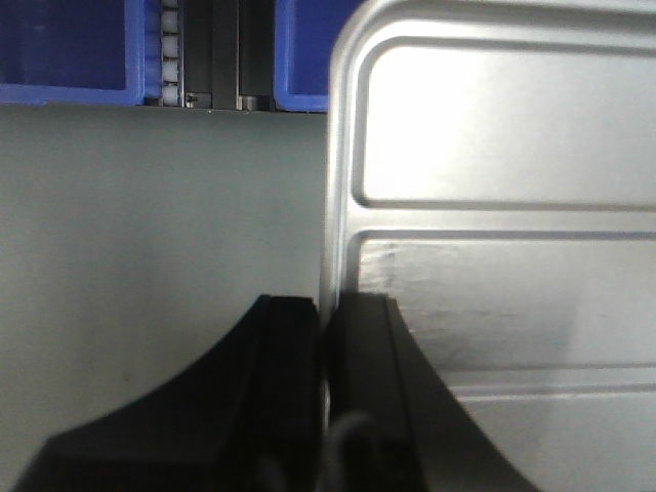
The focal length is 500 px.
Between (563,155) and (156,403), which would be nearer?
(156,403)

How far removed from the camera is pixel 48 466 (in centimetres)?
5.1

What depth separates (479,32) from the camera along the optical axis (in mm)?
118

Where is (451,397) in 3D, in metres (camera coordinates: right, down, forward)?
(0.021, 0.027, 0.079)

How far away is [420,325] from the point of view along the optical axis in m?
0.13

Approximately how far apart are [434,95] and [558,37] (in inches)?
1.26

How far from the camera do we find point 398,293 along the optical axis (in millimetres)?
130

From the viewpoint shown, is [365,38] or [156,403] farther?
[365,38]

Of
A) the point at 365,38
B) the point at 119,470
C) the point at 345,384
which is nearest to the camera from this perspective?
the point at 119,470

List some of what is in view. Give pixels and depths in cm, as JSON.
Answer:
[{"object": "tray", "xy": [492, 154], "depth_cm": 12.5}]

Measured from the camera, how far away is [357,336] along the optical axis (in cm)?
9.6

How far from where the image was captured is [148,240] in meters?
0.91

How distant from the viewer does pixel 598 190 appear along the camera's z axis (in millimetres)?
131

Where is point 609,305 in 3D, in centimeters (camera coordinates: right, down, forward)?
(7.9, 2.2, 13.9)

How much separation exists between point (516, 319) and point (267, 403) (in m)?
0.08

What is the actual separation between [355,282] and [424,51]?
0.187 feet

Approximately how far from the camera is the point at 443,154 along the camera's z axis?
123mm
